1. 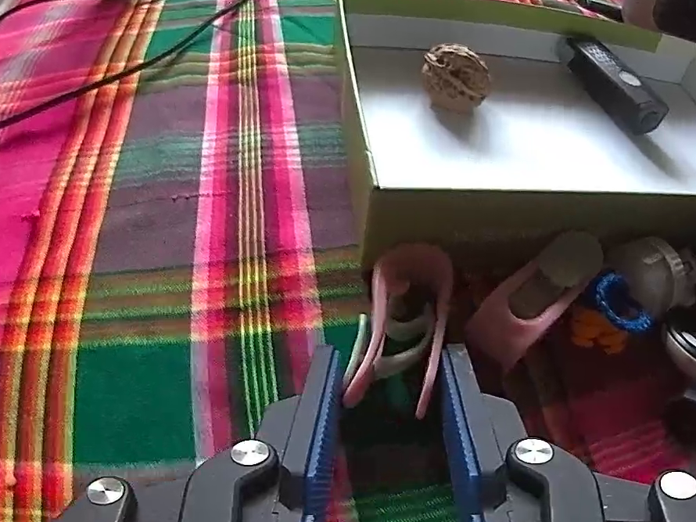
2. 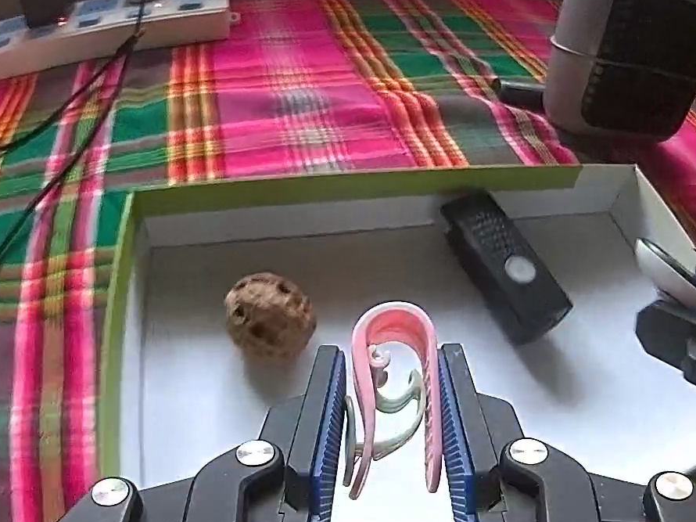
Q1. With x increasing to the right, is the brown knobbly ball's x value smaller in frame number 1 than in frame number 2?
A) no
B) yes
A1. A) no

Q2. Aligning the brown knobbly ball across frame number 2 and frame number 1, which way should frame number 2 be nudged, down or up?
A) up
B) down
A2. A) up

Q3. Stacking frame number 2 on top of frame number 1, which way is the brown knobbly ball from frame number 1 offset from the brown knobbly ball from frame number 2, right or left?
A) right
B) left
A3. A) right

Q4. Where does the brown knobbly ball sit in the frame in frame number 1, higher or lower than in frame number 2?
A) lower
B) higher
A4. B) higher

